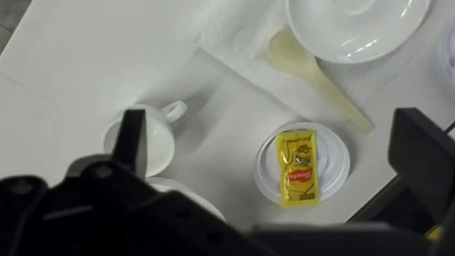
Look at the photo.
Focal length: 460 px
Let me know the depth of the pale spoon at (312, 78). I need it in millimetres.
The distance between the lens and the pale spoon at (312, 78) is 407 millimetres.
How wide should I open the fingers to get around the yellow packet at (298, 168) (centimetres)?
The span of the yellow packet at (298, 168) from edge to edge is 4 centimetres.
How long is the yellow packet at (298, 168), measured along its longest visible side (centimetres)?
Judging from the image, the yellow packet at (298, 168) is about 8 centimetres long.
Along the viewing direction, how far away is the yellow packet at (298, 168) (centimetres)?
Measured from the camera, the yellow packet at (298, 168) is 44 centimetres away.
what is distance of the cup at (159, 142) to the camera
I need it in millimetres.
In camera coordinates, the cup at (159, 142) has a depth of 414 millimetres.
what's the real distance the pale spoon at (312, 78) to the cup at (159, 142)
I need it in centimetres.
In the real scene, the pale spoon at (312, 78) and the cup at (159, 142) are separated by 15 centimetres, point to point.
